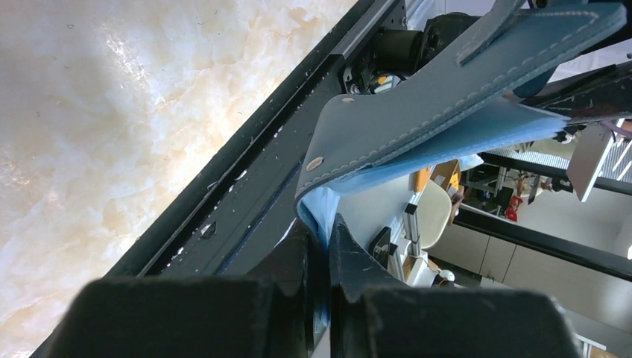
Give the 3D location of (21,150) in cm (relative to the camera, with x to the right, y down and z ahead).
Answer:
(-16.8, -1.6, 17.8)

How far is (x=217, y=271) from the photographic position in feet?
1.080

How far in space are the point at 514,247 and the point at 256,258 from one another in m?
4.259

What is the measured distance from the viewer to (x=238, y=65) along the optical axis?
28.4 cm

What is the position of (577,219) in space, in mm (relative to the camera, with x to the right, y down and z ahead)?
(3923, 619, 4864)

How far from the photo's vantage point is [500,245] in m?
3.960

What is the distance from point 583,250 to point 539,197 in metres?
1.780

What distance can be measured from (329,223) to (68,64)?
183mm

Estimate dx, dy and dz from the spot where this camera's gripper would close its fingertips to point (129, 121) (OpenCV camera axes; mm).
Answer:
(-133, -59, 72)

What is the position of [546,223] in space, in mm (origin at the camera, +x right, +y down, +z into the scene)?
(3570, 701, 5049)

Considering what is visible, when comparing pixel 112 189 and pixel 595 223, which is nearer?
pixel 112 189

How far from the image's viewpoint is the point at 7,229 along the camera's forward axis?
0.182 m

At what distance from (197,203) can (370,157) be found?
240mm

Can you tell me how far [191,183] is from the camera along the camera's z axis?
282 millimetres

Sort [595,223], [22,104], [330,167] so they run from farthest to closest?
[595,223], [22,104], [330,167]

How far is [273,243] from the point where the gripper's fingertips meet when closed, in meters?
0.256

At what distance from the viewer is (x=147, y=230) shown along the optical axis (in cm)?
25.8

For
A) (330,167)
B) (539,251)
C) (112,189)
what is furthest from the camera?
(539,251)

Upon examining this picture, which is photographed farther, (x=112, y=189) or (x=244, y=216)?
(x=244, y=216)

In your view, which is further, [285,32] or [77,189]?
[285,32]

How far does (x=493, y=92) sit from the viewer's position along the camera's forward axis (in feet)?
0.269

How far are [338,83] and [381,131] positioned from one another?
344mm

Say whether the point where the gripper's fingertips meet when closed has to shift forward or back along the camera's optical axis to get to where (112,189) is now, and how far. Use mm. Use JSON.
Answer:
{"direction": "forward", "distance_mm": 76}

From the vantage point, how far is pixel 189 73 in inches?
9.79

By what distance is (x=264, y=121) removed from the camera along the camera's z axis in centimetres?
33.8

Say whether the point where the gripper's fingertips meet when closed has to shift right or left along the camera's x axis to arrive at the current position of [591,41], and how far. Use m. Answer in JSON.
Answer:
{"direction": "right", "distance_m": 0.068}

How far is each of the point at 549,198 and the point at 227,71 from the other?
6168mm
